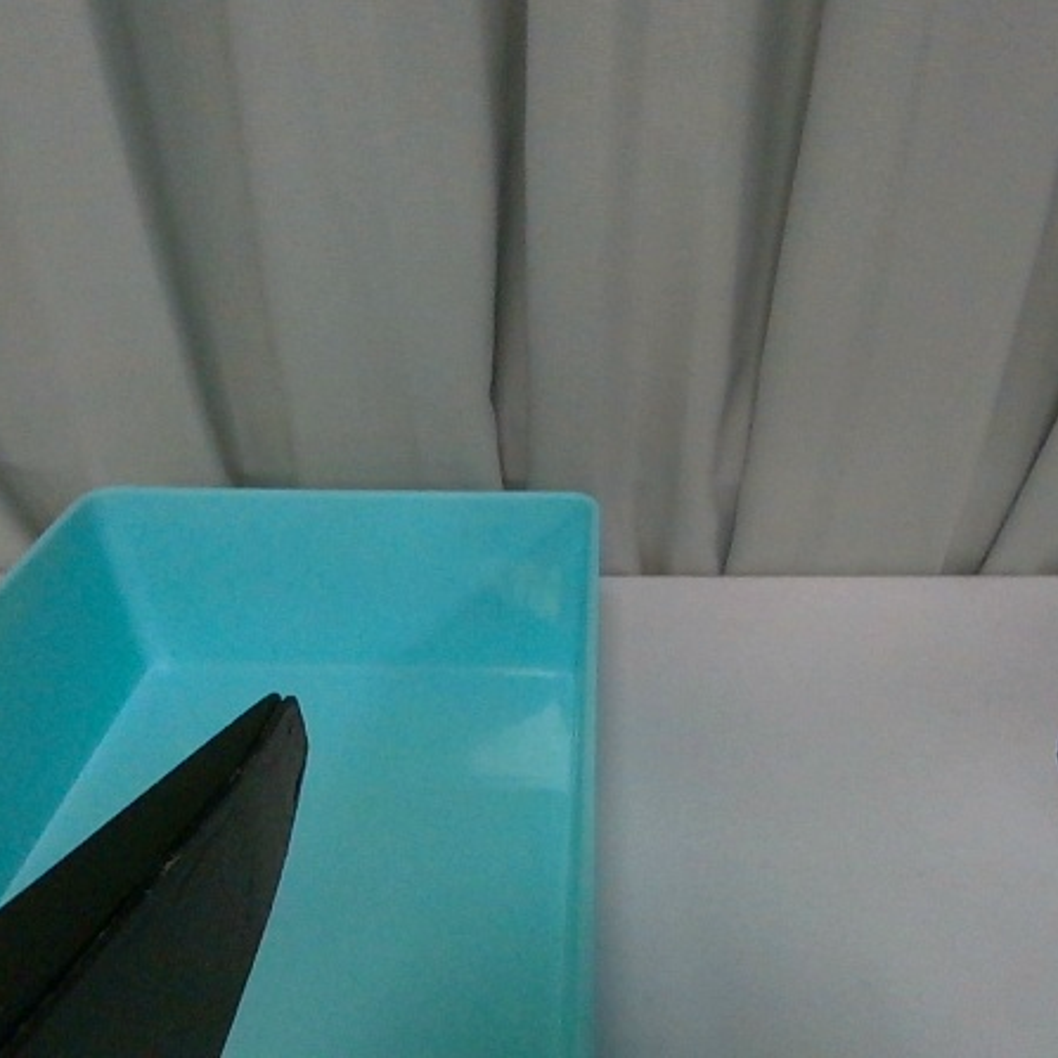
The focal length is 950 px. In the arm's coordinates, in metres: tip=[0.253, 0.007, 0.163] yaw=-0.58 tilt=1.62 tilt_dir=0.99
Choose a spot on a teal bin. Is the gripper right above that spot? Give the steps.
Teal bin: pixel (424, 621)
Where the gripper would land: below the picture
Gap right in the picture ~ -0.083 m
Gap up in the picture ~ 0.307 m
Picture right, in the arm's axes = (cos(yaw), sin(yaw)) = (cos(-0.58), sin(-0.58)) = (0.836, -0.548)
Picture up, in the arm's axes = (-sin(yaw), cos(yaw)) = (0.548, 0.836)
Move = gap right * picture right + gap up * picture up = -0.083 * (0.836, -0.548) + 0.307 * (0.548, 0.836) = (0.099, 0.302) m
New position = tip + move = (0.253, 0.007) + (0.099, 0.302) = (0.352, 0.309) m
Distance to move = sqrt(0.099**2 + 0.302**2) = 0.318 m
Lined up (within 0.02 m)? 0.318 >= 0.02, so no
